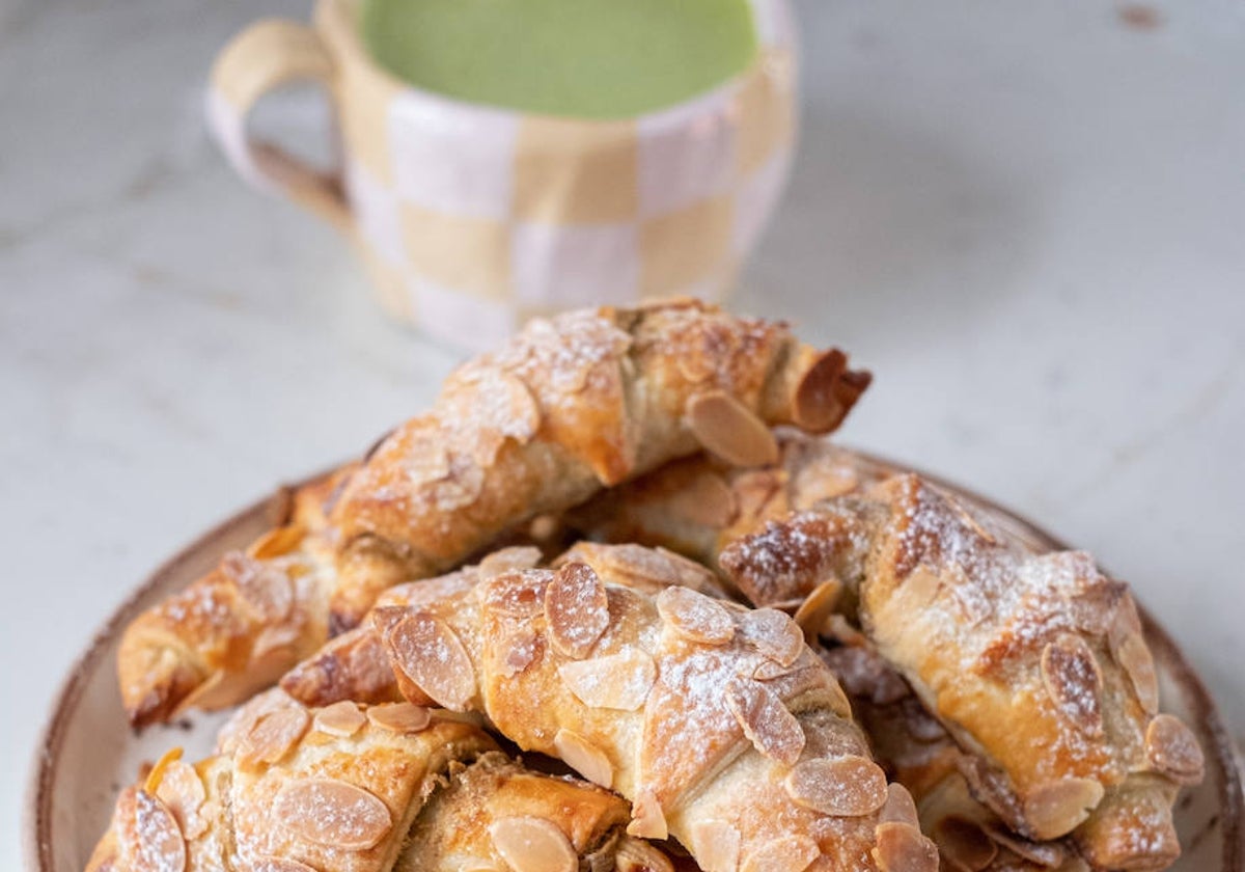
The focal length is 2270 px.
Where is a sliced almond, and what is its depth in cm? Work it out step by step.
Position in the image: (1134, 654)
Opposite edges: (1119, 602), (1152, 714)
Span in pixels = √((1152 − 1119)² + (714 − 602)²) = 117 px
Actual span ≈ 1.8 cm
Depth = focal length × actual span ÷ span in pixels = 2270 × 1.8 ÷ 117 = 34.9 cm
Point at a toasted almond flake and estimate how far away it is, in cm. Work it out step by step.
Position in the image: (332, 814)
Opposite edges: (275, 801), (391, 826)
Span in pixels = √((391 − 275)² + (826 − 801)²) = 119 px
Actual span ≈ 1.6 cm
Depth = focal length × actual span ÷ span in pixels = 2270 × 1.6 ÷ 119 = 30.5 cm
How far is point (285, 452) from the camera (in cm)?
52.1
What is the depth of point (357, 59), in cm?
49.1
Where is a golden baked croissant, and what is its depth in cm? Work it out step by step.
Position in the image: (492, 474)
Opposite edges: (118, 668), (784, 325)
Span in pixels = √((784 − 118)² + (668 − 325)²) = 749 px
Actual span ≈ 11.9 cm
Depth = focal length × actual span ÷ span in pixels = 2270 × 11.9 ÷ 749 = 36.1 cm
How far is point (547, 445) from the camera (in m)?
0.357
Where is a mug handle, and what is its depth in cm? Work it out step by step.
Position in the image: (249, 83)
Opposite edges: (249, 26), (338, 228)
Span in pixels = √((338 − 249)² + (228 − 26)²) = 221 px
Actual span ≈ 4.9 cm
Depth = focal length × actual span ÷ span in pixels = 2270 × 4.9 ÷ 221 = 50.3 cm
